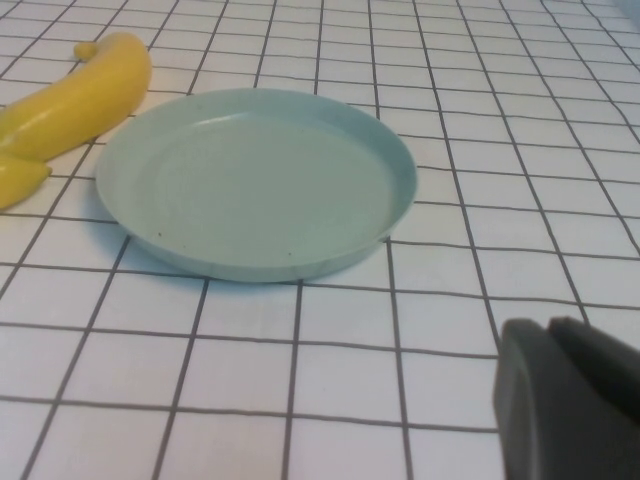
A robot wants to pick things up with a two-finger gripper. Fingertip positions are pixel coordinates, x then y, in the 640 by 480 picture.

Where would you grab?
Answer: [[357, 210], [438, 236]]

